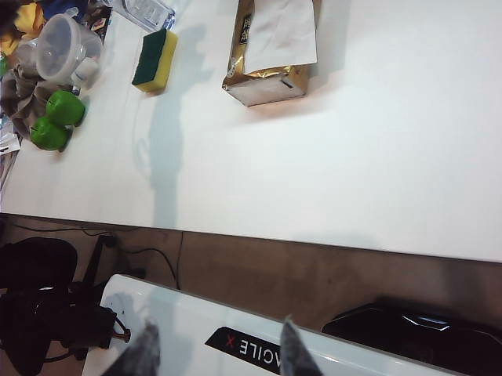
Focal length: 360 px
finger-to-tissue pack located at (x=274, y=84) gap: 36.1 centimeters
